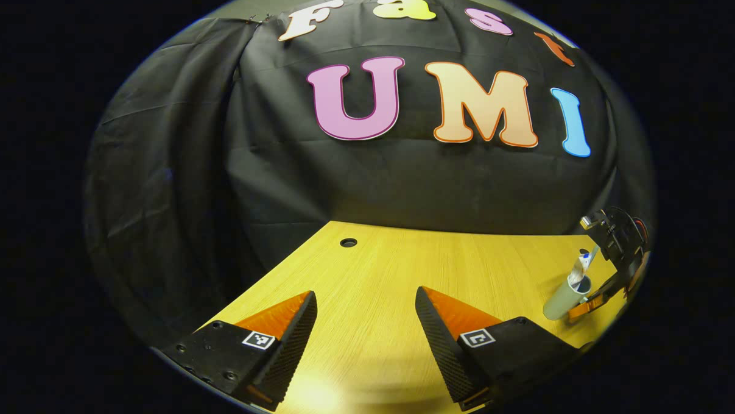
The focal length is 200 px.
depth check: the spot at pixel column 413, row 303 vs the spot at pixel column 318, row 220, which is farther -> spot at pixel column 318, row 220
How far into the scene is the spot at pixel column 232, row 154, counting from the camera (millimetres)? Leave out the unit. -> 649
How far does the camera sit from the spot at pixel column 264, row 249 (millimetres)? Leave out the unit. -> 799
